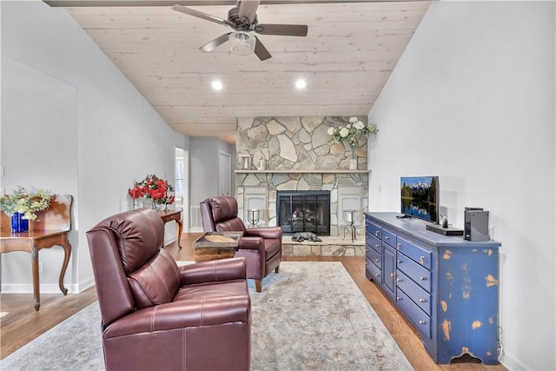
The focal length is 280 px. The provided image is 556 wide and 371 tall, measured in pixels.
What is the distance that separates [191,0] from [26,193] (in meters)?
2.67

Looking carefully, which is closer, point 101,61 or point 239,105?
point 101,61

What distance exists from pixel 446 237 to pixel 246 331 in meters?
1.54

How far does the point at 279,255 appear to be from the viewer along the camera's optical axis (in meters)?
3.56

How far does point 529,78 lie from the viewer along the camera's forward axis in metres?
1.68

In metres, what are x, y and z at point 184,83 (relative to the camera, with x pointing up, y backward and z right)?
(1.54, -4.23, -1.41)

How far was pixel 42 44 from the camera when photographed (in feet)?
8.93

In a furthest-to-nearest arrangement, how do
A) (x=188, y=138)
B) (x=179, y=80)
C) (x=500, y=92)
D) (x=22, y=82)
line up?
(x=188, y=138) → (x=179, y=80) → (x=22, y=82) → (x=500, y=92)

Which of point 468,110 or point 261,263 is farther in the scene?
point 261,263

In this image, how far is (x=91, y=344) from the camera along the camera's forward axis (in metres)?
2.09

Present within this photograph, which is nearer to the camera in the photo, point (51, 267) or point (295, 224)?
point (51, 267)

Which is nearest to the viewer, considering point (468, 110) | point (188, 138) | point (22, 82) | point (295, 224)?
point (468, 110)

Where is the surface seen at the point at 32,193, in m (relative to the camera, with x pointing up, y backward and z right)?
(-0.08, -2.98, -2.62)

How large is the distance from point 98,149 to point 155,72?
53.9 inches

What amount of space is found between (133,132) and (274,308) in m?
3.36

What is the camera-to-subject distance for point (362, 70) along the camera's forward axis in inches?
154

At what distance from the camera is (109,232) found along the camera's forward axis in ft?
4.72

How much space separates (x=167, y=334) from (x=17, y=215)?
2562 mm

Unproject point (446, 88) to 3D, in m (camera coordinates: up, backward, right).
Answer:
(0.90, -2.58, 1.55)

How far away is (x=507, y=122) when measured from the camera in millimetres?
1843

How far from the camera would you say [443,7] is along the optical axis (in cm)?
264

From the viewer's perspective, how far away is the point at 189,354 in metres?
1.37

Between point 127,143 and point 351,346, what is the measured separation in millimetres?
3872
